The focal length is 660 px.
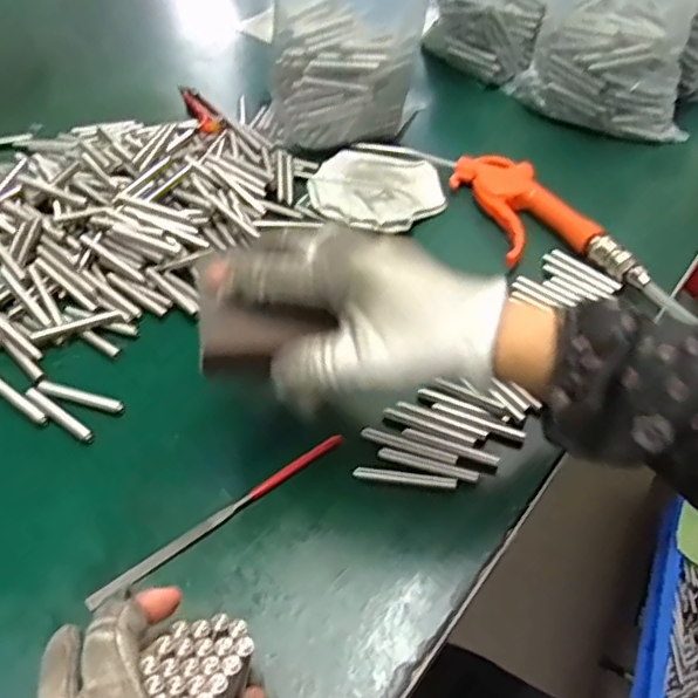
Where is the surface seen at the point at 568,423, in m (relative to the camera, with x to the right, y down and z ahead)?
(0.100, 0.034, 0.300)

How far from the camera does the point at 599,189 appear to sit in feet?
2.341

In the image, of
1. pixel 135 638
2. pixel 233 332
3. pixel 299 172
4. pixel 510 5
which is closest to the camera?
pixel 135 638

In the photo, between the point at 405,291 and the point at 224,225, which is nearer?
the point at 405,291

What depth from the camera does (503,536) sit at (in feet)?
1.180

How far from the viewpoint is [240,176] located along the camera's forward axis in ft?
1.842

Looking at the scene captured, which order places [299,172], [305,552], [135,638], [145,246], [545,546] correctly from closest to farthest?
[135,638], [305,552], [145,246], [299,172], [545,546]

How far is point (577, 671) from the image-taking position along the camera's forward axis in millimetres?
929

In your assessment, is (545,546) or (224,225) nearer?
(224,225)

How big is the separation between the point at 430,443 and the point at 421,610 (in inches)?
3.93

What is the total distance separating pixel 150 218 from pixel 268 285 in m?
0.235

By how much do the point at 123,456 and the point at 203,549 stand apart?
82 millimetres

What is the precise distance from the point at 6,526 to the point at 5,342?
0.138m

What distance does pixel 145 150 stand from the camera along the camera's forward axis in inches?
21.76

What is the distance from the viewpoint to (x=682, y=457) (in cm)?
30.3

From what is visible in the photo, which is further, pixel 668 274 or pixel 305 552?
pixel 668 274

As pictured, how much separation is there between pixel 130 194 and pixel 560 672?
84.6 cm

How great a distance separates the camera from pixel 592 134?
651 millimetres

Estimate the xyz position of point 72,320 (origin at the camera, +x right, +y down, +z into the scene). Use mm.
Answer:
(-193, -20, 461)

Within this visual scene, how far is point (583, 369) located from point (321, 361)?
0.116m

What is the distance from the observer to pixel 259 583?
1.126ft

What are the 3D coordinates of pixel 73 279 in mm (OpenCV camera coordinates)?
(-200, -50, 479)

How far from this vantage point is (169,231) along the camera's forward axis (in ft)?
1.658
